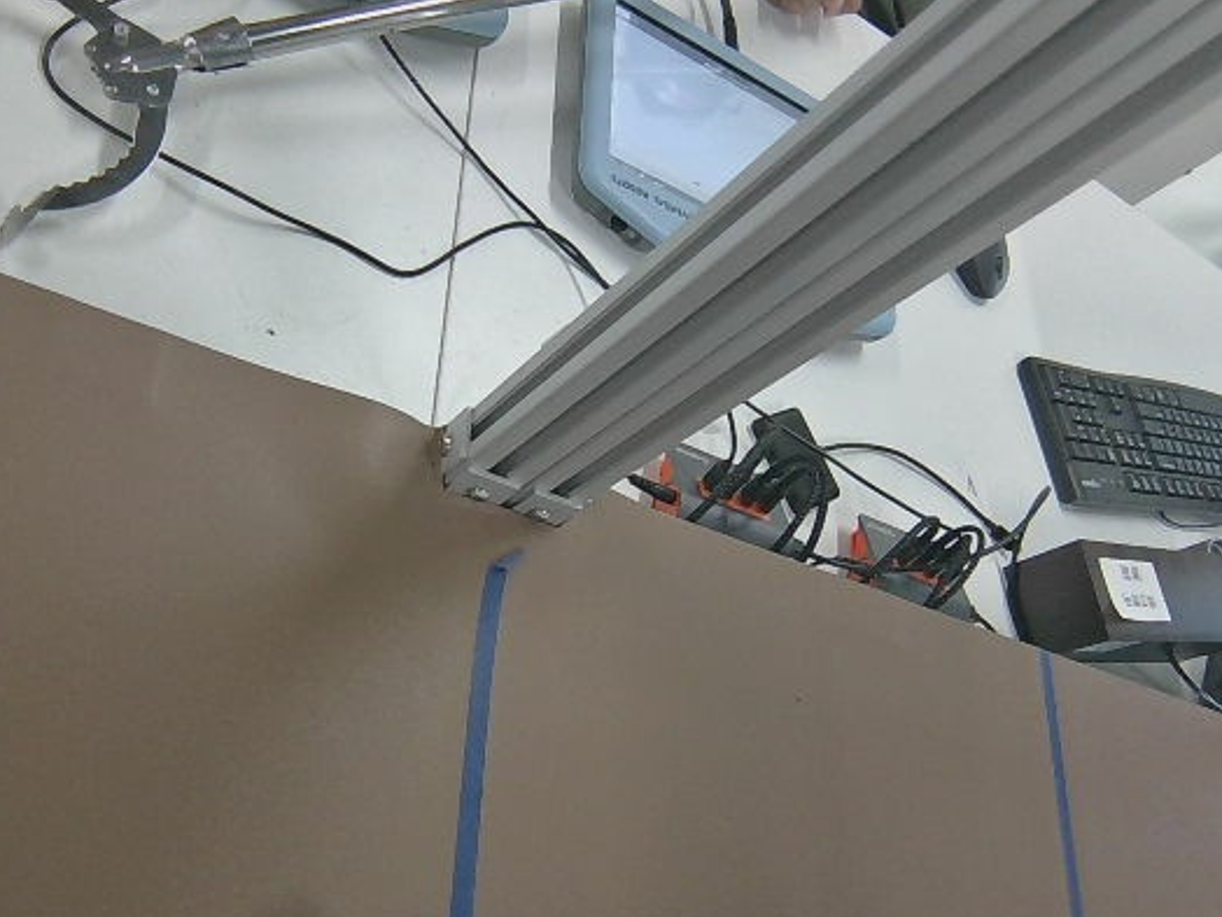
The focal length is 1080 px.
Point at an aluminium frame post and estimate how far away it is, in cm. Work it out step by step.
Position in the image: (836, 236)
Edge pixels: (797, 127), (903, 297)
Apparent size = sqrt((903 - 797)**2 + (297 - 127)**2) = 200 px
Physical size ~ 6.3 cm
Distance from the camera = focal length * physical size / apparent size = 1080 * 6.3 / 200 = 34.0 cm
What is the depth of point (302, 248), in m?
0.618
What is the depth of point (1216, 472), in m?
1.109
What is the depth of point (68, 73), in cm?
57.5
